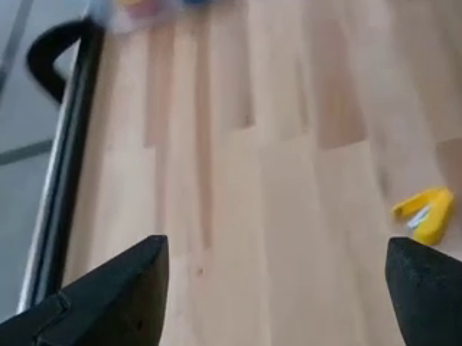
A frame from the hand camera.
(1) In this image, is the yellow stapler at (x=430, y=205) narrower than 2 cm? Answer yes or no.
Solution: No
